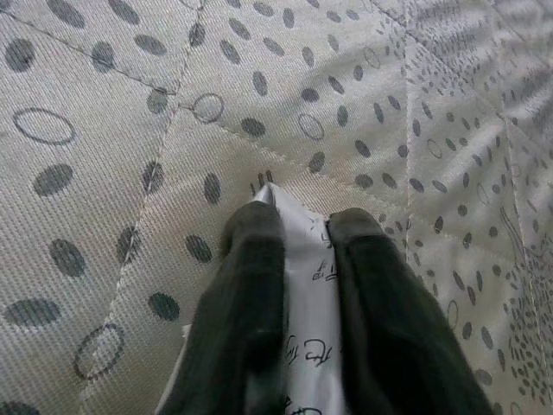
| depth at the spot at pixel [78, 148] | 8.0 centimetres |
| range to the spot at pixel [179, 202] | 8.8 centimetres |
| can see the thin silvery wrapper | yes |
